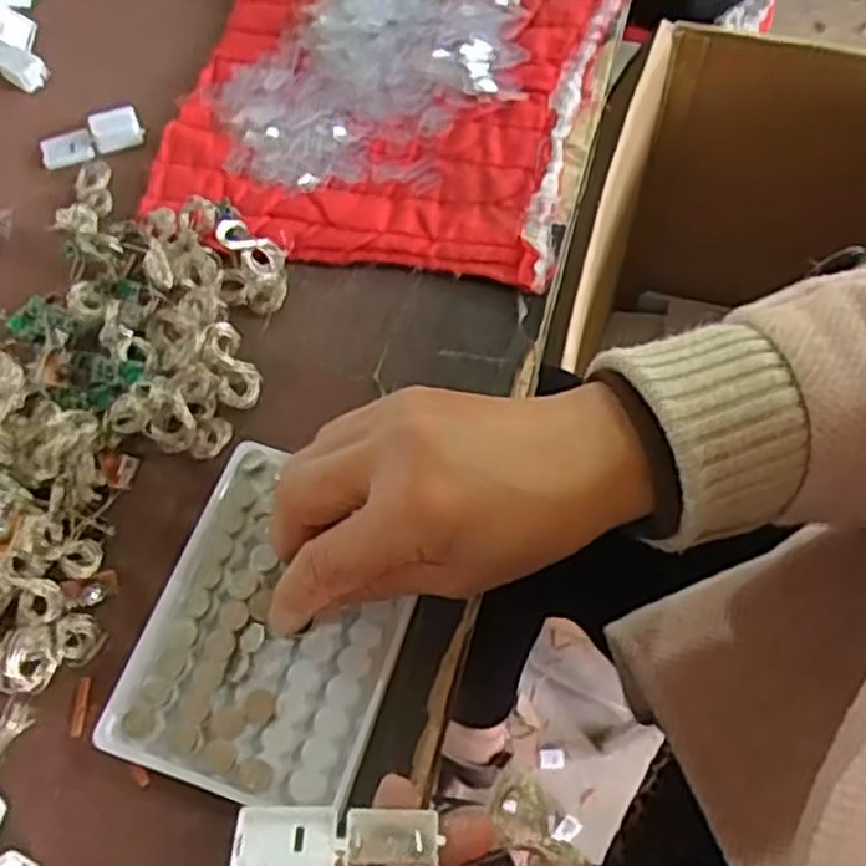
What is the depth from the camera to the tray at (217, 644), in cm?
33.2
